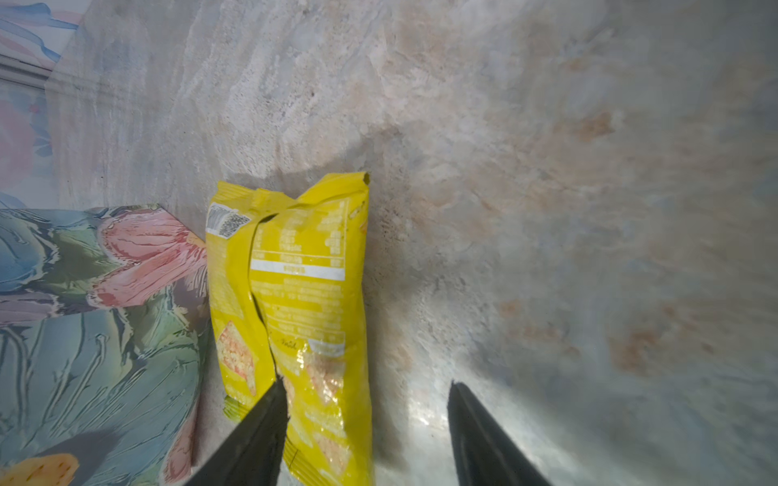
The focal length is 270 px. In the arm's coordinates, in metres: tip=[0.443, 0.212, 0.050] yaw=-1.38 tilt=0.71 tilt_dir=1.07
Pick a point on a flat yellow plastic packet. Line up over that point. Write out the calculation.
Flat yellow plastic packet: pixel (303, 295)
Going straight down, the gripper lands at: (406, 360)
Offset right in the image ≈ -0.028 m
Offset up in the image ≈ 0.031 m
Image right, in the arm's axes = (cos(yaw), sin(yaw)) = (cos(-1.38), sin(-1.38)) = (0.190, -0.982)
Image up, in the arm's axes = (-sin(yaw), cos(yaw)) = (0.982, 0.190)
Move = offset right × image right + offset up × image up = -0.028 × (0.190, -0.982) + 0.031 × (0.982, 0.190) = (0.025, 0.033) m
Target = tip + move = (0.443, 0.212) + (0.025, 0.033) = (0.468, 0.245) m
Length of the move = √(0.025² + 0.033²) = 0.041 m
Lined up before moving (within 0.02 m)? 0.041 ≥ 0.02, so no
